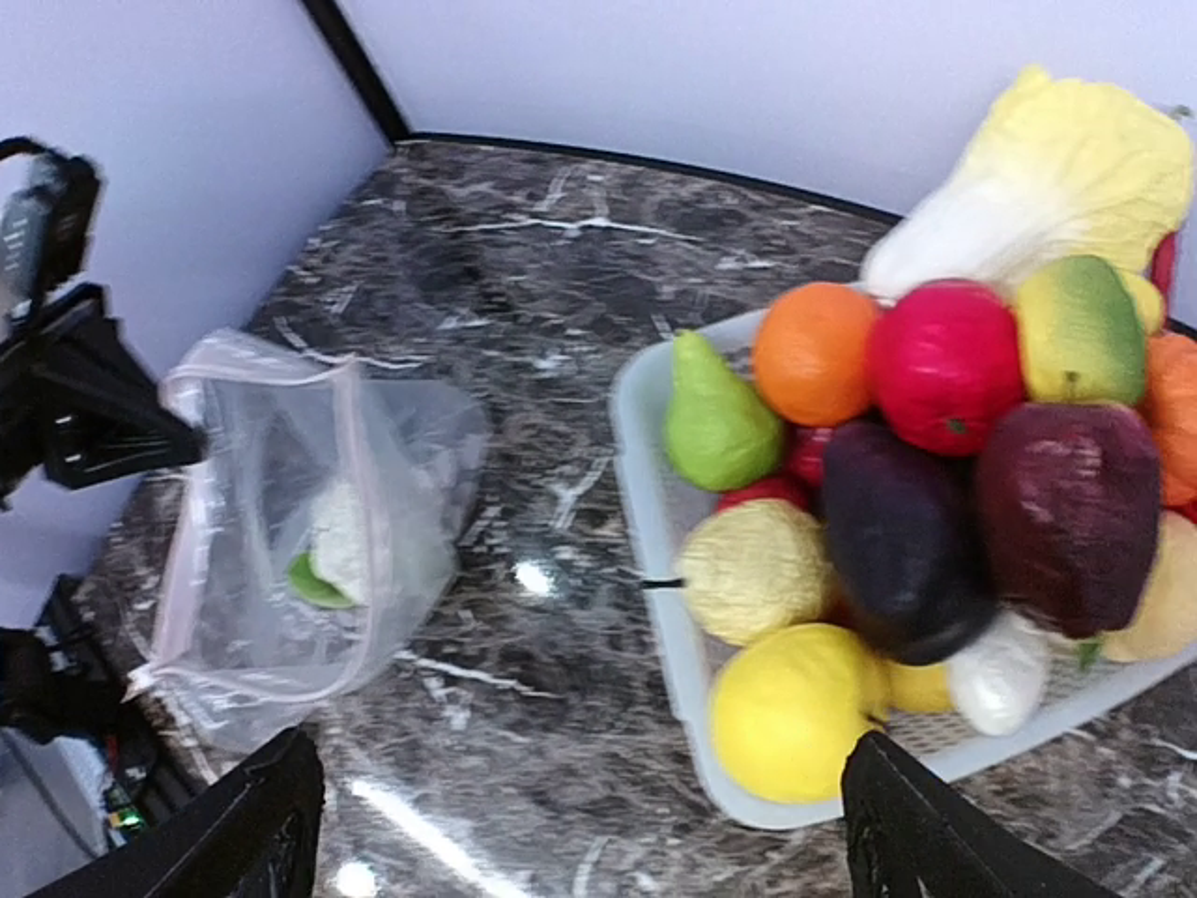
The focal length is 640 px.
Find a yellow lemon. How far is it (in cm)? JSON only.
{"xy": [790, 711], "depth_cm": 22.2}
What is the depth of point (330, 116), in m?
0.70
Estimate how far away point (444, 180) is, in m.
0.68
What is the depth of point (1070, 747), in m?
0.28
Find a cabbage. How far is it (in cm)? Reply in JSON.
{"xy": [1048, 178], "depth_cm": 24.5}
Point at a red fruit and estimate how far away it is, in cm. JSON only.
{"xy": [945, 365], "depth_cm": 22.6}
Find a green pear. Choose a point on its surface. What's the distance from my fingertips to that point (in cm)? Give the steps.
Where the fingertips would meet: pixel (583, 774), depth ≈ 9.4 cm
Green pear: pixel (717, 416), depth ≈ 32.4 cm
Forward = object depth - fingertip depth = 32.4 - 9.4 = 23.0 cm
Right of the fingertips ≈ 7.0 cm
Down from the fingertips ≈ -6.9 cm
Straight-line distance = sqrt(forward^2 + right^2 + down^2) = sqrt(23.0^2 + 7.0^2 + (-6.9)^2) = 25.0 cm
